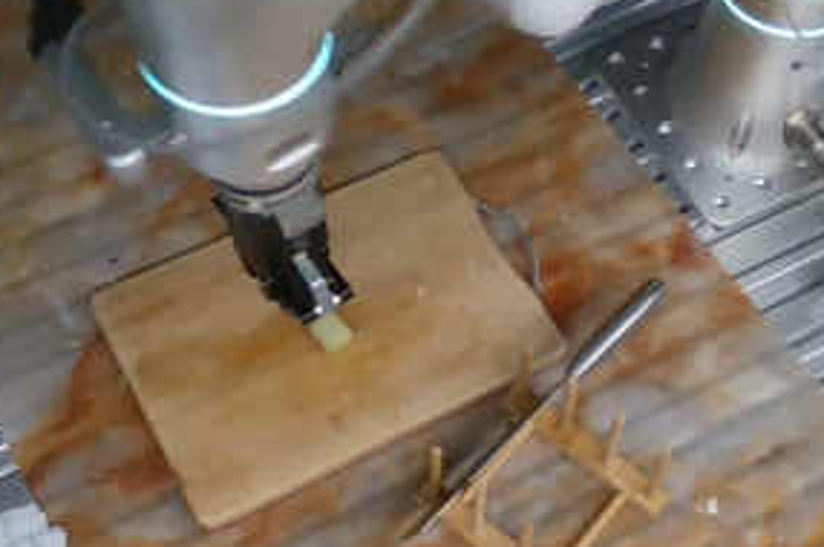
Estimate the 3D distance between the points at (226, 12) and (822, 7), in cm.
61.2
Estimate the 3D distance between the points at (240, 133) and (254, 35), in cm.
7.9
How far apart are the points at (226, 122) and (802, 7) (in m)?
0.557
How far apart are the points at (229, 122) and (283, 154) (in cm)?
3.9
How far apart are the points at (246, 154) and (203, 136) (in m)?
0.025
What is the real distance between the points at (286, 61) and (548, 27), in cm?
12.9
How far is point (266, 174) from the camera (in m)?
0.724
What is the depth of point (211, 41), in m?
0.614
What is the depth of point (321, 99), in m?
0.706
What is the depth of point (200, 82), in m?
0.644
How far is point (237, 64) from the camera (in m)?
0.632
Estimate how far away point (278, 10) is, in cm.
61.3
